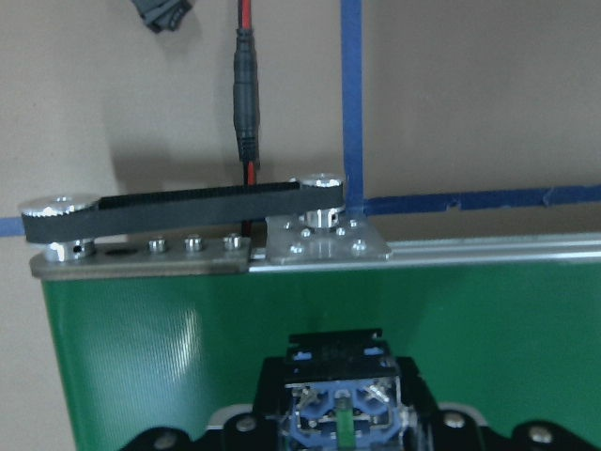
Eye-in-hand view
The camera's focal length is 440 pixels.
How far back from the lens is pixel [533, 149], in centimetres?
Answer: 22.8 cm
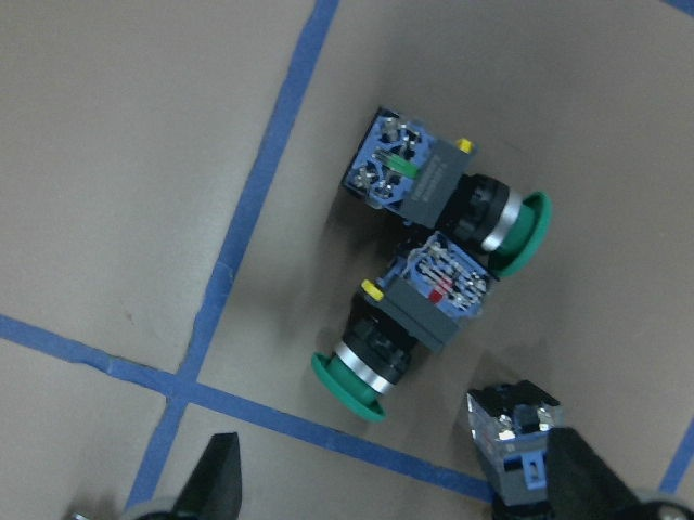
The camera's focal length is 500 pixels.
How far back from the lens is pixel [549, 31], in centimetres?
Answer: 21.3 cm
